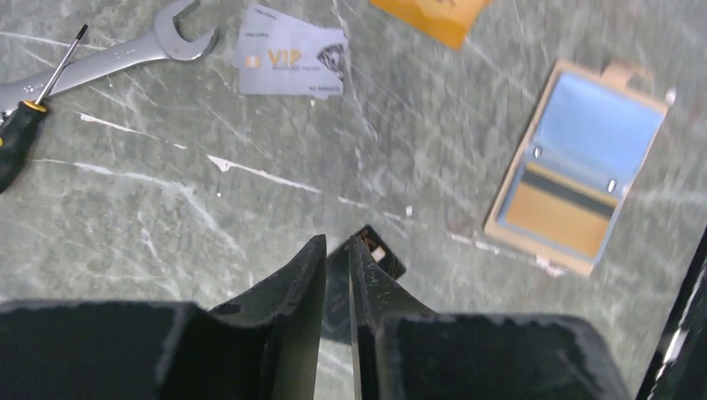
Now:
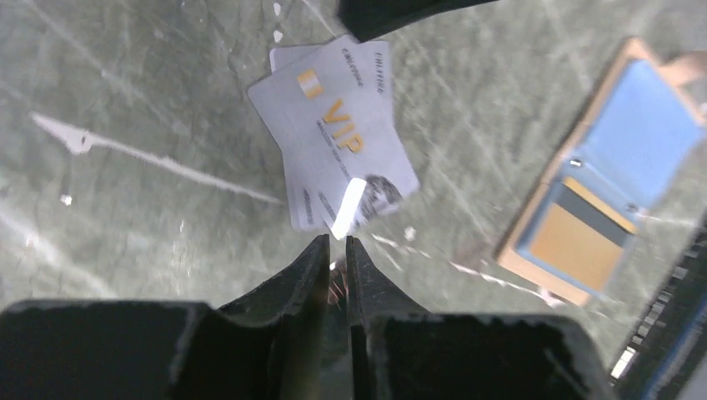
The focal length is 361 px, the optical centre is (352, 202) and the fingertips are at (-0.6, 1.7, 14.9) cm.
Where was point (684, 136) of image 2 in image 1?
[645, 122]
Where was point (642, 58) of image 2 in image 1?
[571, 72]
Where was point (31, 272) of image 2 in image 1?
[203, 232]
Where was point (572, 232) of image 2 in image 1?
[546, 206]
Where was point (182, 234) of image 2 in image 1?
[270, 212]
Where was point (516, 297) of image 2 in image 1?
[514, 263]
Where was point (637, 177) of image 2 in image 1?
[603, 158]
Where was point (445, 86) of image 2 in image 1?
[416, 114]
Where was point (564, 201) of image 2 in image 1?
[530, 181]
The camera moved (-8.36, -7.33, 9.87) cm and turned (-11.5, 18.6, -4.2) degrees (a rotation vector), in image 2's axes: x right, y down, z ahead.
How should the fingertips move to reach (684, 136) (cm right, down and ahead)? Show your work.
In image 1: (645, 122)
Lens distortion: small
With the camera's turn undone = (645, 122) rotated by (11.5, -18.6, 4.2) degrees = (503, 79)
Disparity in x = 503 − 684 = -181 px
Pixels from centre = 503 − 352 = 151 px
Depth = (focal length × move right − pixels from centre × move ahead) ÷ disparity = (361 × (-8.36) − 151 × 9.87) ÷ (-181) = (-3017.96 − 1490.37) ÷ (-181) = -4508.33 ÷ (-181) = 24.9 cm
Right of the camera ≈ 23.2 cm
Down from the camera ≈ -4.6 cm
Offset = (right, down, depth) − fingertips = (23.2, -4.6, 24.9) − (-0.6, 1.7, 14.9) = (23.8, -6.3, 10.0) cm
Between the fingers? no
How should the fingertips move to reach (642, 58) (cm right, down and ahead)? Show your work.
In image 1: (571, 72)
Lens distortion: small
With the camera's turn undone = (571, 72) rotated by (11.5, -18.6, 4.2) degrees = (455, 19)
Disparity in x = 455 − 642 = -187 px
Pixels from centre = 455 − 352 = 103 px
Depth = (focal length × move right − pixels from centre × move ahead) ÷ disparity = (361 × (-8.36) − 103 × 9.87) ÷ (-187) = (-3017.96 − 1016.61) ÷ (-187) = -4034.57 ÷ (-187) = 21.6 cm
Right of the camera ≈ 17.6 cm
Down from the camera ≈ -8.7 cm
Offset = (right, down, depth) − fingertips = (17.6, -8.7, 21.6) − (-0.6, 1.7, 14.9) = (18.2, -10.4, 6.7) cm
Between the fingers? no
